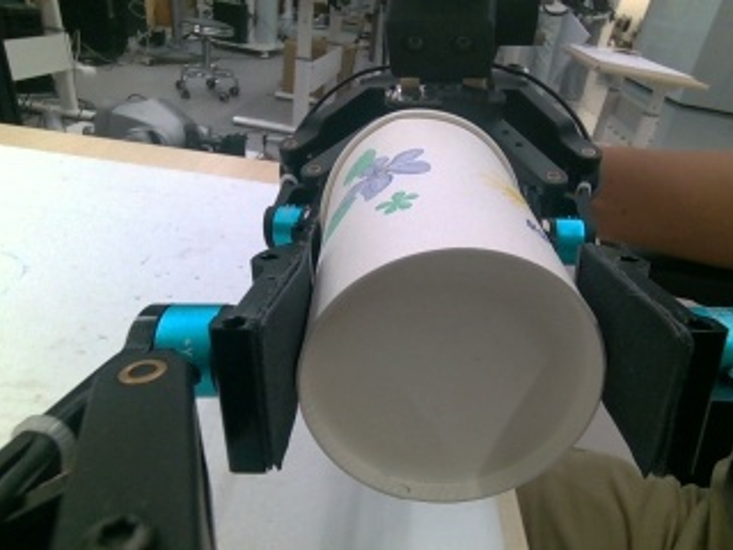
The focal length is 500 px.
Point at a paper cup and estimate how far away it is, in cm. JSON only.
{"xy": [450, 374], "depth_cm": 8.2}
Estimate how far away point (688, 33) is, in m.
4.232
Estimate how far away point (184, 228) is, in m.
0.417
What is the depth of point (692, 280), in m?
0.364
